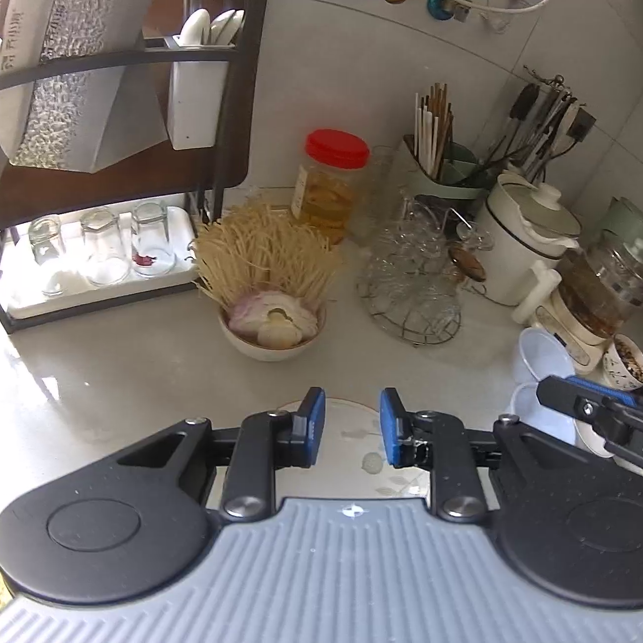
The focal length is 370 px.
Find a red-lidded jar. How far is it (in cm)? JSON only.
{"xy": [329, 172], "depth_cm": 48.7}
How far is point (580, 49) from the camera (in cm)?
55.9
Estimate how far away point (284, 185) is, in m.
0.58
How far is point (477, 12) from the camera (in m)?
0.43
